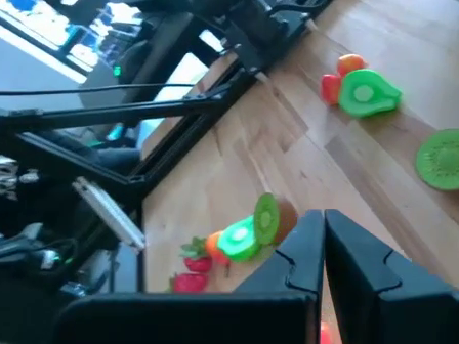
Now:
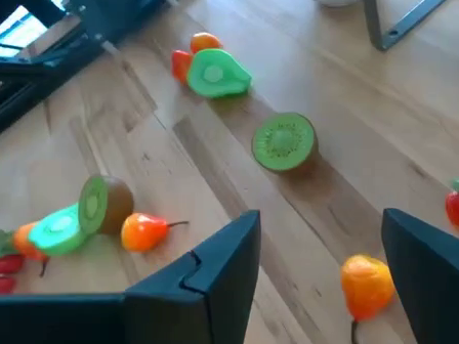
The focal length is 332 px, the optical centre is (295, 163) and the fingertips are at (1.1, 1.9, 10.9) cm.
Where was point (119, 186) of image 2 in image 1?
[285, 203]
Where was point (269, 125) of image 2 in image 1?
[432, 143]
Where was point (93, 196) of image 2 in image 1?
[266, 211]
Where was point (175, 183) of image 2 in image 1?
[334, 200]
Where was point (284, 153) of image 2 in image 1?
[452, 171]
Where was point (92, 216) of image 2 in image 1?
[266, 229]
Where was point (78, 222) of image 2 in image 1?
[253, 234]
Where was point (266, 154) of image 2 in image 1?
[432, 173]
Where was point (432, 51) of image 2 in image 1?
out of view
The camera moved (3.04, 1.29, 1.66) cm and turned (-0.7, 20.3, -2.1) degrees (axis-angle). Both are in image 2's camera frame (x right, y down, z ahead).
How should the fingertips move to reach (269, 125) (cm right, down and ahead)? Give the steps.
Same point in image 1: (432, 143)
Lens distortion: small
Corrected for the turn = (432, 143) rotated by (0.7, -20.3, 2.1) degrees = (308, 143)
Shift in x = 308 - 269 = 39 px
Pixels from centre = 308 - 295 = 13 px
Depth = (focal length · move right - pixels from centre · move ahead) / shift = (332 · 3.04 - 13 · 1.66) / 39 = (1009.28 - 21.58) / 39 = 987.7 / 39 = 25.3 cm
Right of the camera = (x - centre x) · depth / focal length = (269 - 295) · 25.3 / 332 = -2.0 cm
Down from the camera = (y - centre y) · depth / focal length = (125 - 163) · 25.3 / 332 = -2.9 cm
From the fingertips = (right, down, depth) - fingertips = (-2.0, -2.9, 25.3) - (1.1, 1.9, 10.9) = (-3.1, -4.8, 14.4) cm
Between the fingers? no
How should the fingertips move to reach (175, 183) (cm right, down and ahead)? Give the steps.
Same point in image 1: (334, 200)
Lens distortion: small
Corrected for the turn = (334, 200) rotated by (0.7, -20.3, 2.1) degrees = (213, 196)
Shift in x = 213 - 175 = 38 px
Pixels from centre = 213 - 295 = -82 px
Depth = (focal length · move right - pixels from centre · move ahead) / shift = (332 · 3.04 - (-82) · 1.66) / 38 = (1009.28 - (-136.12)) / 38 = 1145.4 / 38 = 30.1 cm
Right of the camera = (x - centre x) · depth / focal length = (175 - 295) · 30.1 / 332 = -10.9 cm
Down from the camera = (y - centre y) · depth / focal length = (183 - 163) · 30.1 / 332 = 1.8 cm
From the fingertips = (right, down, depth) - fingertips = (-10.9, 1.8, 30.1) - (1.1, 1.9, 10.9) = (-12.0, -0.1, 19.2) cm
Between the fingers? no
